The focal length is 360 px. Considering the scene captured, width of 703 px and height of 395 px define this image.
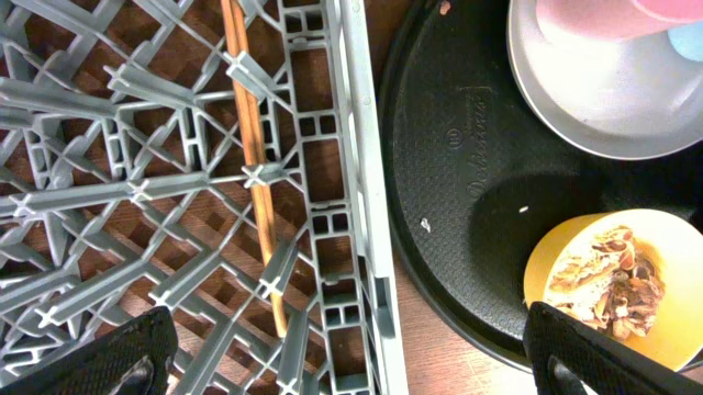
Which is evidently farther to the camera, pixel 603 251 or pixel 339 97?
pixel 603 251

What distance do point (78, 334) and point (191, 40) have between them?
0.222m

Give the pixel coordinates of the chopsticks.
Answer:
[255, 165]

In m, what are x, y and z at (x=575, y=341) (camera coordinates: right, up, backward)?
(0.047, -0.031, -0.075)

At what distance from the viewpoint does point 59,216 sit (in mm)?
239

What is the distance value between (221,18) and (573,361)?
10.63 inches

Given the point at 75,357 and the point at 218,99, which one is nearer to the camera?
the point at 75,357

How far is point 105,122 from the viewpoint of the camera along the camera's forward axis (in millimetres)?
232

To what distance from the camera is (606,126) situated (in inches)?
10.34

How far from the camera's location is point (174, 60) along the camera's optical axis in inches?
9.69

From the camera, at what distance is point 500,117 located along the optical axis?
0.261 m

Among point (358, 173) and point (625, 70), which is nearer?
point (358, 173)

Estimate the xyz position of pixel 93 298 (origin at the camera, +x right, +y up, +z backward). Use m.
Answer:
(-0.141, -0.055, -0.192)

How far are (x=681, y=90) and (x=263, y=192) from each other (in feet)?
1.031

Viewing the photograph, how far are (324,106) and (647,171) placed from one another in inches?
9.90

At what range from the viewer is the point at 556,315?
0.277ft

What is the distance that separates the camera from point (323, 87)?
251 millimetres

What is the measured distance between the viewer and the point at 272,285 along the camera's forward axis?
17.2 centimetres
